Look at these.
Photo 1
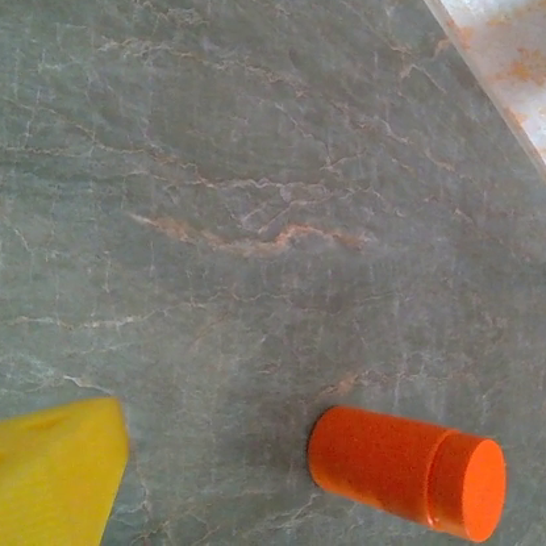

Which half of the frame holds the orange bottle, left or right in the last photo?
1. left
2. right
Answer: 2
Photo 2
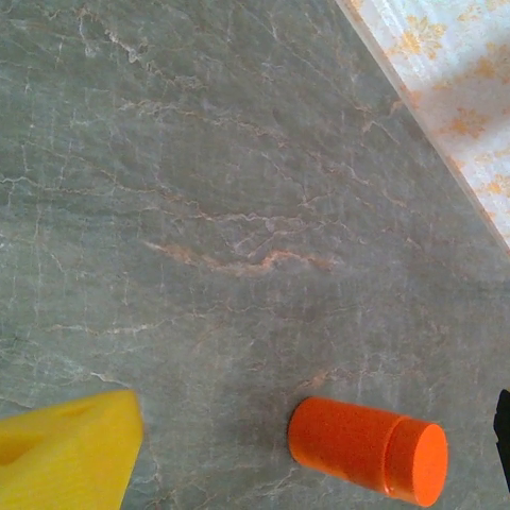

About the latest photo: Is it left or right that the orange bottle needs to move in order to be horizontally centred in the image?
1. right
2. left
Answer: 2
